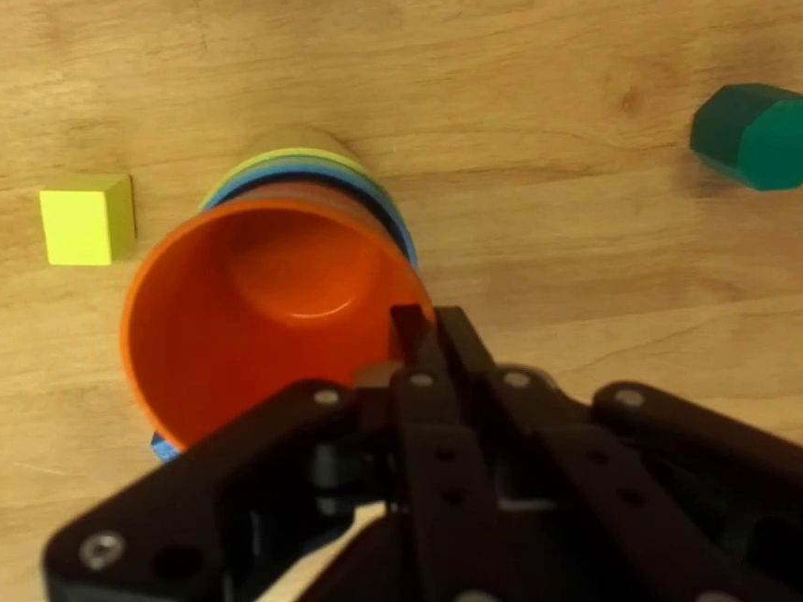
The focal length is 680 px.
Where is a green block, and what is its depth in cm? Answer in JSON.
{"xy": [767, 138], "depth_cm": 26.9}
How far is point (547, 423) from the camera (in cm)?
11.1
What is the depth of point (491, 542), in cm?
7.8
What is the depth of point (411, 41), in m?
0.289
